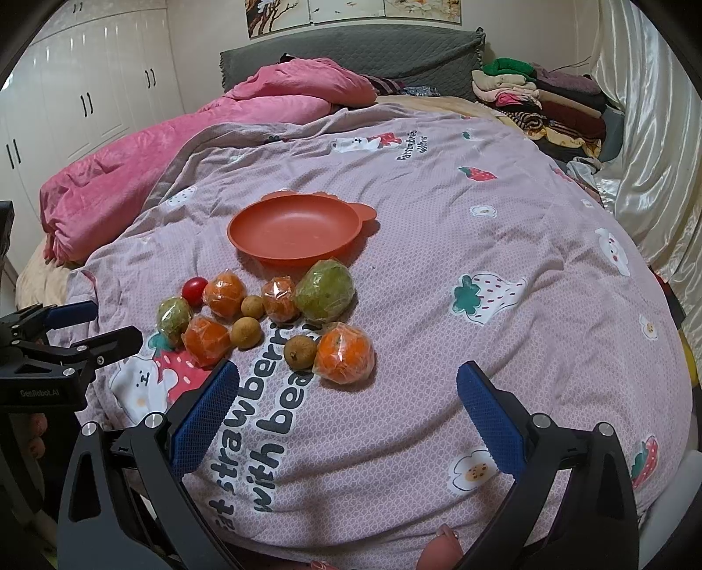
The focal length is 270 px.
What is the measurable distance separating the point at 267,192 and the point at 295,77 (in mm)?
740

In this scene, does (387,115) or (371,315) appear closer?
(371,315)

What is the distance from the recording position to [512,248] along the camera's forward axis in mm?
250

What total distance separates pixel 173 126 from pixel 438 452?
75.9 cm

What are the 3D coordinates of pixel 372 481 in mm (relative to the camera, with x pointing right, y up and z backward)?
(15, -118, -134)

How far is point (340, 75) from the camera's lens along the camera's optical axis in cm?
82.8

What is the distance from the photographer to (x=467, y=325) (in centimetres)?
19.3

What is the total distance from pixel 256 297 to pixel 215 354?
0.064 meters

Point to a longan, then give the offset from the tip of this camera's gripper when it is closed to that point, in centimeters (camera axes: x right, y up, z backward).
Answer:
(299, 351), offset (-3.6, -0.9, -6.1)

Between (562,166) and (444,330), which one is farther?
(562,166)

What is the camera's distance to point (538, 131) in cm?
103.6

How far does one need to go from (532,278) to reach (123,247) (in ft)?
1.787

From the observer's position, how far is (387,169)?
0.404m

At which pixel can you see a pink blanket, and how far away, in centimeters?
[139,162], 38.9 centimeters

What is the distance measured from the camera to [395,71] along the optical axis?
4.721 feet

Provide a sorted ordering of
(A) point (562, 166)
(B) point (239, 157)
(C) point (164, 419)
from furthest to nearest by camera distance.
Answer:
1. (A) point (562, 166)
2. (B) point (239, 157)
3. (C) point (164, 419)

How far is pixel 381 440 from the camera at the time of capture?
146mm

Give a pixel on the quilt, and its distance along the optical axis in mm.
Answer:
(439, 272), 231 mm

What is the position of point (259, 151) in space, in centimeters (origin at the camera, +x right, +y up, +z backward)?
(-18.5, 28.7, -48.7)

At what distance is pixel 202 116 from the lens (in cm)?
49.2

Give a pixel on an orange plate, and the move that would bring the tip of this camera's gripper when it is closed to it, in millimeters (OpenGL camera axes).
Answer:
(294,233), offset (-62, 101, -172)
